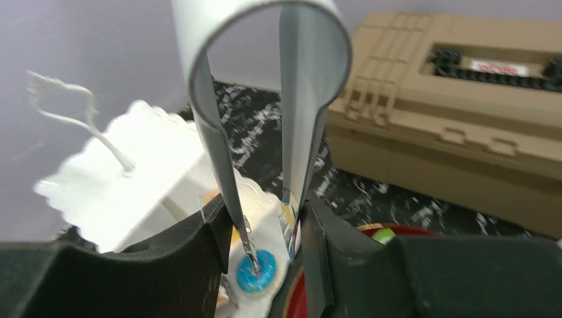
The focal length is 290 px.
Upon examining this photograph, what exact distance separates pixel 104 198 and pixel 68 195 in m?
0.043

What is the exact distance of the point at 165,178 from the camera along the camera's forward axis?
27.3 cm

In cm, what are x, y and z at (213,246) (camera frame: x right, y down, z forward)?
(-2.3, 2.9, 9.7)

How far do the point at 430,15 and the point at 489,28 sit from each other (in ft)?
0.287

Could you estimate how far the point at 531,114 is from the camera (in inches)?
11.48

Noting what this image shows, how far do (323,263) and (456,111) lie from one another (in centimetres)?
33.3

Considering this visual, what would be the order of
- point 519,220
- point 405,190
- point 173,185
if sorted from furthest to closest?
point 405,190
point 519,220
point 173,185

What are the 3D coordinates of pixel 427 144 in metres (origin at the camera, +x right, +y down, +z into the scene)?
(0.182, -0.022, 0.359)

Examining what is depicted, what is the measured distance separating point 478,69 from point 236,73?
1.976 ft

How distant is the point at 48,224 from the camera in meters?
0.623

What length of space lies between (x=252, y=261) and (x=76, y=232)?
0.417m

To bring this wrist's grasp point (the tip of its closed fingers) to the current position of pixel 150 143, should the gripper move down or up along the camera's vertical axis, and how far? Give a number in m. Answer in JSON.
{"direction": "up", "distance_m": 0.038}

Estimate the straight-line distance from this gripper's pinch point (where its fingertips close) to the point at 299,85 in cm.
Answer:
7.1

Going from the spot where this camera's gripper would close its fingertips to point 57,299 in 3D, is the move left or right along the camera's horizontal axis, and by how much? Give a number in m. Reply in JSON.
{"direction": "left", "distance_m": 0.019}

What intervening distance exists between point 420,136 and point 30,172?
0.717 meters

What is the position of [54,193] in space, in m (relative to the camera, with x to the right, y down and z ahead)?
(-0.231, 0.032, 0.289)

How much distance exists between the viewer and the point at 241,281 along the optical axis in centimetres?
42.0

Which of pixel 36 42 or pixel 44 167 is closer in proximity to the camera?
pixel 36 42

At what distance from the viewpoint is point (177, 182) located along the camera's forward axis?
265 mm

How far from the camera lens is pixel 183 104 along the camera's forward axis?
81.3 cm

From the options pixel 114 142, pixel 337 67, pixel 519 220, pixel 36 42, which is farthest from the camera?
pixel 36 42

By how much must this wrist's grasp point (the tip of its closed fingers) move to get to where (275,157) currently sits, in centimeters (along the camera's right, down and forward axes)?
(-0.5, -2.7, 46.3)

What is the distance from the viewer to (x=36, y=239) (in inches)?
24.07

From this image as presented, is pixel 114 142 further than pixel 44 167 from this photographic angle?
No

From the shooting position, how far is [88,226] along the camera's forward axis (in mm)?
253

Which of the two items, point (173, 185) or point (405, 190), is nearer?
point (173, 185)

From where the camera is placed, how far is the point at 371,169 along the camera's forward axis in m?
0.495
